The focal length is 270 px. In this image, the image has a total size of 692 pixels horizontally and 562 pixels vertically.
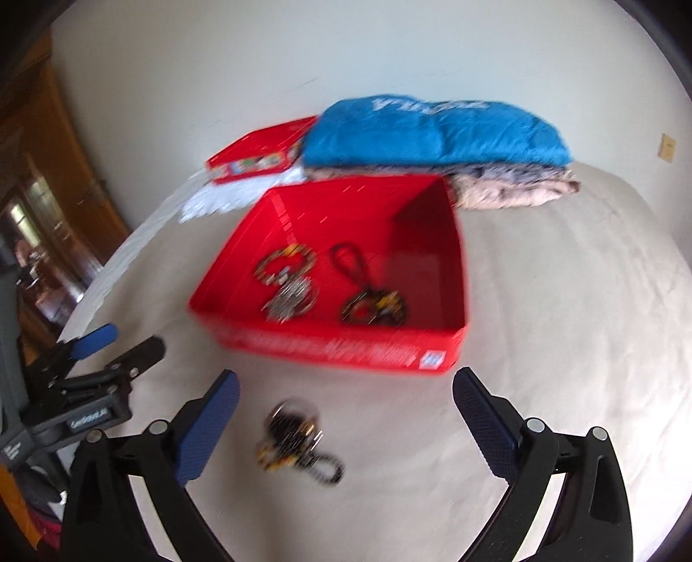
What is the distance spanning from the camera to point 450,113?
0.339 metres

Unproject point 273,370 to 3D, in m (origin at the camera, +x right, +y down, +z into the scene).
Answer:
(-0.070, 0.073, 0.242)

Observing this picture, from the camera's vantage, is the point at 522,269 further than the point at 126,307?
No

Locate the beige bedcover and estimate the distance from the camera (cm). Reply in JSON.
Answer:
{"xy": [541, 303], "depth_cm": 22.7}

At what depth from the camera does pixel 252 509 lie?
0.156 metres

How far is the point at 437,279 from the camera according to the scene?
0.899 feet

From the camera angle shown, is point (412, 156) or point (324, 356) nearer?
point (324, 356)

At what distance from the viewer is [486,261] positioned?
27.7cm

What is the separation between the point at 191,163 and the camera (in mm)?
790

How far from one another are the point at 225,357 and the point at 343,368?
13.0cm

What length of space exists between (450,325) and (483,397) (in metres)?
0.157

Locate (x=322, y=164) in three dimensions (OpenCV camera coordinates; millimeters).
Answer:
(-41, -226, 424)

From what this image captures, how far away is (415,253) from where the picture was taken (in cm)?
30.7

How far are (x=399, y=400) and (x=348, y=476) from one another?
74 millimetres

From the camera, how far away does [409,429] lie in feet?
0.608

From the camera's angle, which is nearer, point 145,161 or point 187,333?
point 187,333

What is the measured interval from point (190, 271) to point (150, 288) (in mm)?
97

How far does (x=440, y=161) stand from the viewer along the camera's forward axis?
350 mm
